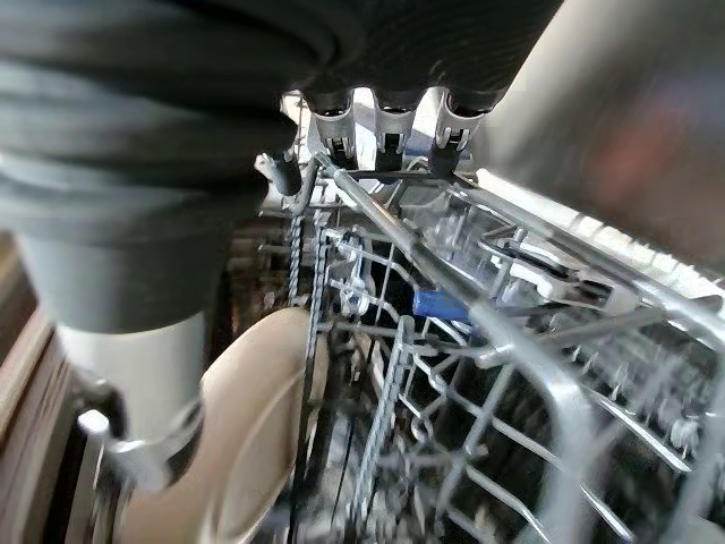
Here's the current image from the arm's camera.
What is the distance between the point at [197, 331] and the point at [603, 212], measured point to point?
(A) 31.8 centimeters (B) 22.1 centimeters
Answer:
B
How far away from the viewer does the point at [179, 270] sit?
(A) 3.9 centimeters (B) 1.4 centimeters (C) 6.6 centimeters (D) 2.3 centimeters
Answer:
C
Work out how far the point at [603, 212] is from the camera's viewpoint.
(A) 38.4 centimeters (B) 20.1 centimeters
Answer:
B
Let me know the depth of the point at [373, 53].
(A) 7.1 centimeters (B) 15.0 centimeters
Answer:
A
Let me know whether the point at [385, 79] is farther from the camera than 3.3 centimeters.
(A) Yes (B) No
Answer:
A
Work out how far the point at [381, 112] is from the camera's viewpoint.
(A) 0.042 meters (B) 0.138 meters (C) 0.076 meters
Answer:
B
